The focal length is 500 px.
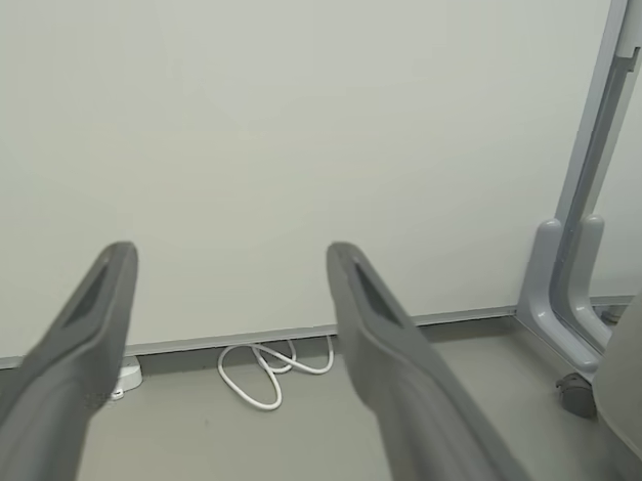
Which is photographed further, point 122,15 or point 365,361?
point 122,15

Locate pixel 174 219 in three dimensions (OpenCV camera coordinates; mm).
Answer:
(-203, -29, 677)

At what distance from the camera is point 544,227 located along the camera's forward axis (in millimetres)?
862

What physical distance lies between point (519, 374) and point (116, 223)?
699mm

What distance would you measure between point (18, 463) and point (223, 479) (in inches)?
26.36

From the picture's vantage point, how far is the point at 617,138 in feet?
2.690

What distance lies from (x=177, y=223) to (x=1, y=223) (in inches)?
9.22

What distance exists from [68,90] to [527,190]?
0.680m

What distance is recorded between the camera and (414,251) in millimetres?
816

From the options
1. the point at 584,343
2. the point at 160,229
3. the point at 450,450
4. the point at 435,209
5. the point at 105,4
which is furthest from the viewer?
the point at 584,343

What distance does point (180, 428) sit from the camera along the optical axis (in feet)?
2.381

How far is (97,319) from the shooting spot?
8.1 centimetres

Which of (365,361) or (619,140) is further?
(619,140)

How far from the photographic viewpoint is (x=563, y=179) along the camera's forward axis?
2.727 ft

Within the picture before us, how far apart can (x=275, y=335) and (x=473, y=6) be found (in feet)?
1.809

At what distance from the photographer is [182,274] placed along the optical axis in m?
0.722

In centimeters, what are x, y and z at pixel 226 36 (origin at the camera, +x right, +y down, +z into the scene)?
(-11.3, -24.8, 58.7)

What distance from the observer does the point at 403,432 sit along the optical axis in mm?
71

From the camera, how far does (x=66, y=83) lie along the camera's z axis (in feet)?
1.826

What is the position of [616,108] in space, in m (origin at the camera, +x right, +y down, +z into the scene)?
(0.435, -0.196, 0.794)

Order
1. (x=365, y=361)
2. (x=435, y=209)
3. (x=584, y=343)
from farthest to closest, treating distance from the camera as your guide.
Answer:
(x=584, y=343), (x=435, y=209), (x=365, y=361)

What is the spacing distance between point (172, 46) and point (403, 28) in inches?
11.51

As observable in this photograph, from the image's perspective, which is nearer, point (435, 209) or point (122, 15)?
point (122, 15)
